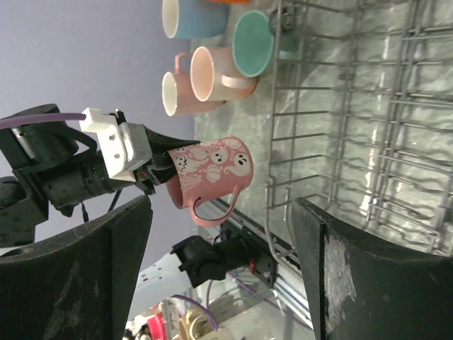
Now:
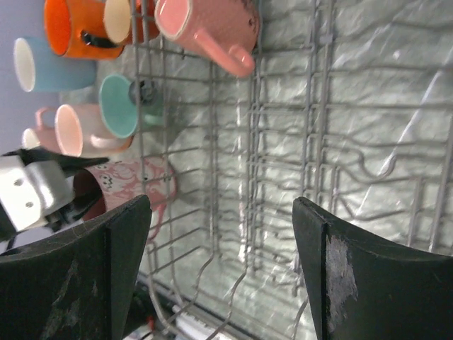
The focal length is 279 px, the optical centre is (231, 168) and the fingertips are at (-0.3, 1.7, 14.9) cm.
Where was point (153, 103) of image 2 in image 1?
[291, 33]
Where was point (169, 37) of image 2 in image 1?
out of view
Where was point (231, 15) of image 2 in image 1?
out of view
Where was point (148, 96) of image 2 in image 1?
[287, 25]
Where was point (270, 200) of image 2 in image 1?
[413, 146]
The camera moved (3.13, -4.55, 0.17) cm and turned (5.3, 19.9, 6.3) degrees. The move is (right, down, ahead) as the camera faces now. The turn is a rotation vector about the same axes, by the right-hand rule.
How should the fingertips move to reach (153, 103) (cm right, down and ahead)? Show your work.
Match in image 1: (291, 33)
Lens distortion: small
With the camera's turn undone = (291, 33) rotated by (-5.3, -19.9, -6.3) degrees = (179, 64)
Shift in y = 64 − 103 = -39 px
Pixels from centre = 64 − 168 = -104 px
Depth = (focal length × move down − pixels from centre × move ahead) ÷ shift = (279 × (-4.55) − (-104) × 0.17) ÷ (-39) = (-1269.45 − (-17.68)) ÷ (-39) = -1251.77 ÷ (-39) = 32.1 cm
Right of the camera = (x − centre x) × depth ÷ focal length = (153 − 231) × 32.1 ÷ 279 = -9.0 cm
Down from the camera = (y − centre y) × depth ÷ focal length = (103 − 168) × 32.1 ÷ 279 = -7.5 cm
Offset = (right, down, depth) − fingertips = (-9.0, -7.5, 32.1) − (-0.3, 1.7, 14.9) = (-8.7, -9.2, 17.2) cm
Between the fingers? no
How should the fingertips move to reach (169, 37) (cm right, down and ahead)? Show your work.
Match in image 1: out of view, so can't triangulate
Depth ≈ 24.6 cm
Right of the camera = (x − centre x) × depth ÷ focal length = (169 − 231) × 24.6 ÷ 279 = -5.5 cm
Down from the camera = (y − centre y) × depth ÷ focal length = (37 − 168) × 24.6 ÷ 279 = -11.6 cm
Offset = (right, down, depth) − fingertips = (-5.5, -11.6, 24.6) − (-0.3, 1.7, 14.9) = (-5.2, -13.3, 9.7) cm
Between the fingers? no
